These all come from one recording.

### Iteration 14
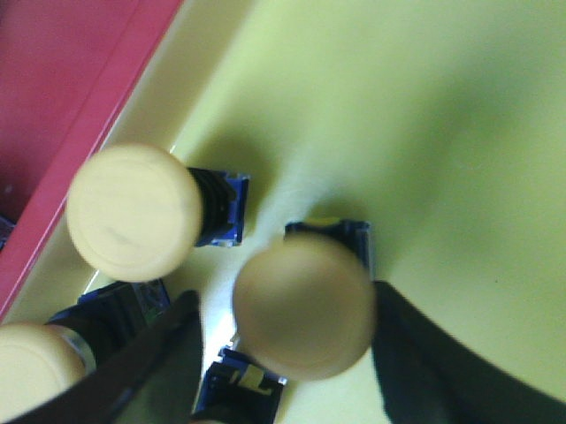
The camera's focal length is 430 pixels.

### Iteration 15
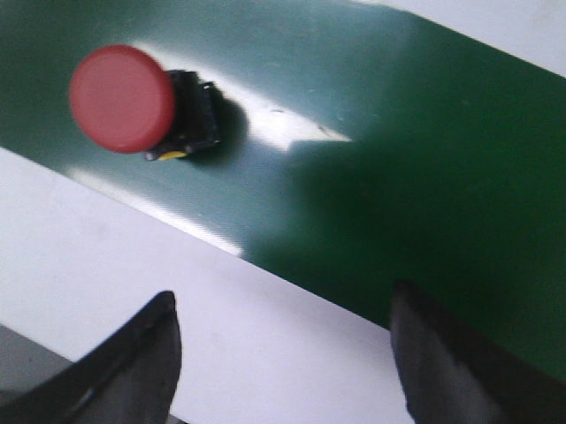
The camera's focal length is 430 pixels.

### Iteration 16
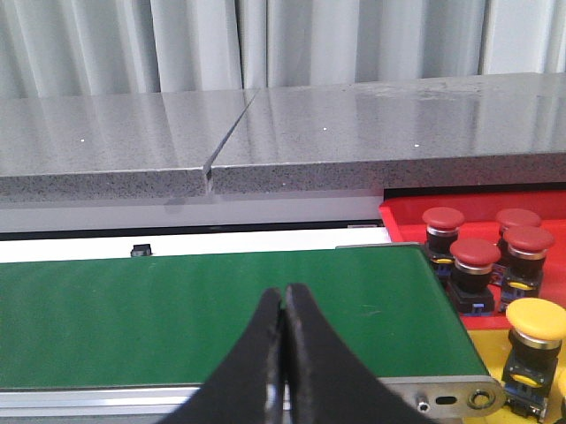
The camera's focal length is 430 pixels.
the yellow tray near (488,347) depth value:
34.2 cm
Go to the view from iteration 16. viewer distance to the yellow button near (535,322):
27.6 cm
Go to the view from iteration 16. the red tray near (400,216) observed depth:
56.2 cm
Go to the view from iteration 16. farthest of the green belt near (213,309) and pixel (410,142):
pixel (410,142)
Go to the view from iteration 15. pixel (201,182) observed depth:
22.9 cm
